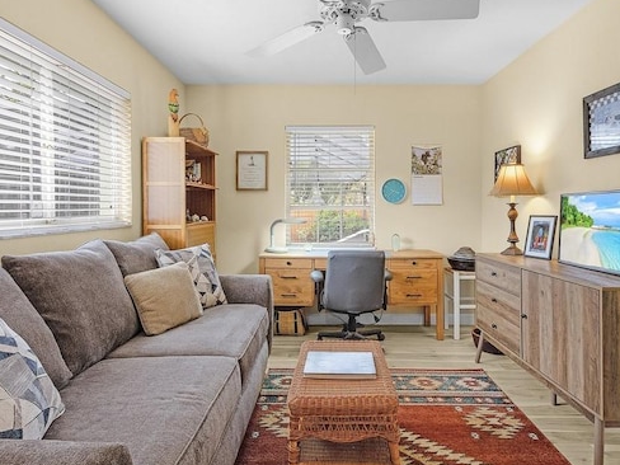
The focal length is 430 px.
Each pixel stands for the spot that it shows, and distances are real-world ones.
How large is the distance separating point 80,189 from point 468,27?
2.80m

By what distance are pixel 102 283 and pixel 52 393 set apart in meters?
0.81

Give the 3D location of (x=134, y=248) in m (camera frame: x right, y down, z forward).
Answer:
(-1.07, 0.10, 2.72)

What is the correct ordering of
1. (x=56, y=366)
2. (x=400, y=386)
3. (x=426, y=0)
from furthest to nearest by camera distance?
(x=400, y=386)
(x=426, y=0)
(x=56, y=366)

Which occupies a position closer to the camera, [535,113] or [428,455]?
[428,455]

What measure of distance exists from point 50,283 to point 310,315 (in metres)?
2.90

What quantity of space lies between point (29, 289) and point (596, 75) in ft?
10.4

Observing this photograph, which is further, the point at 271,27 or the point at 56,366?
the point at 271,27

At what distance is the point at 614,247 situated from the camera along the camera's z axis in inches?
83.8

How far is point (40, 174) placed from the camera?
7.76 feet

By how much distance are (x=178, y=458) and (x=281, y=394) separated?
5.31 feet

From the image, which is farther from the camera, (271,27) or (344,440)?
(271,27)

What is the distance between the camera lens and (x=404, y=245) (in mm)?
4476

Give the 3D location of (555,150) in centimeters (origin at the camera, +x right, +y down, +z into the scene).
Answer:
(176, -59, 299)

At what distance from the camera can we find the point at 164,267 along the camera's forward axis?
8.84 feet

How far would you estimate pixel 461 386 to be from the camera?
9.41 feet

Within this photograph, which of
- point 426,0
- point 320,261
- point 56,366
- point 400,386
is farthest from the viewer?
point 320,261

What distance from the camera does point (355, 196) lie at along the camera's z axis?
454 cm

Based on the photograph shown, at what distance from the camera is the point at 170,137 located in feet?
11.5

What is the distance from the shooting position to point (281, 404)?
8.75 ft

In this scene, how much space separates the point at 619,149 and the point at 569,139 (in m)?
0.54

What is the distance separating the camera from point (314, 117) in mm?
4454

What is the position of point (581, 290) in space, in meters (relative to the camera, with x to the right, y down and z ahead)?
(1.28, 0.27, 1.97)
